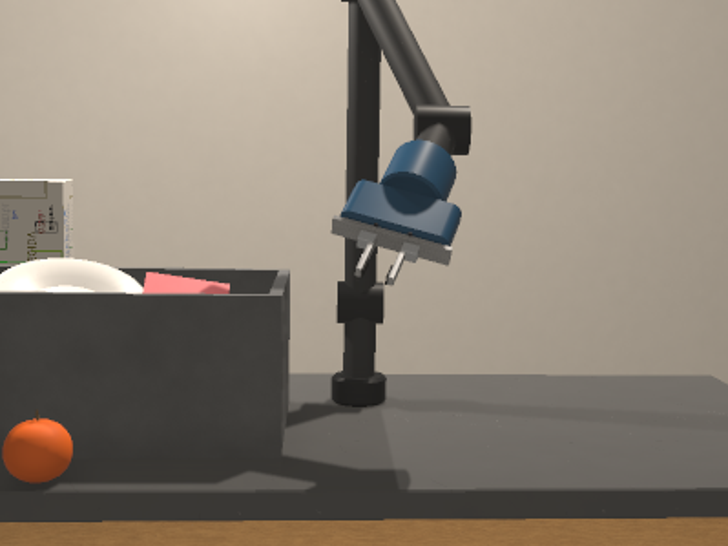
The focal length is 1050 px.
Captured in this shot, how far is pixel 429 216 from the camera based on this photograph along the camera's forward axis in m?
1.017

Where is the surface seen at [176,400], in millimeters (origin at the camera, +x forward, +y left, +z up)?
(1077, 191, -130)

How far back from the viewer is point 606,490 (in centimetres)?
100.2

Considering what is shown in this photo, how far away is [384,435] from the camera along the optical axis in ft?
3.895

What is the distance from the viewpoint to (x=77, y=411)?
107.5 centimetres

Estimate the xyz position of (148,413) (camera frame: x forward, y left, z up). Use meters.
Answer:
(1.078, 0.219, -0.143)

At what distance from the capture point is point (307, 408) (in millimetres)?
1313

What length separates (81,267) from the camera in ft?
4.069

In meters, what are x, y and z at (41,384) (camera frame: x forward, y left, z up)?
(1.070, 0.325, -0.112)

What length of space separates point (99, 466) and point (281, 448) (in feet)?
0.613

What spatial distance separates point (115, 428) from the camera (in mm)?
1078

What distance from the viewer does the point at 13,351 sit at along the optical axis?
3.496ft

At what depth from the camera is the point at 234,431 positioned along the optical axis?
108.3 centimetres

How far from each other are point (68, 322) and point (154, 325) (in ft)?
0.278
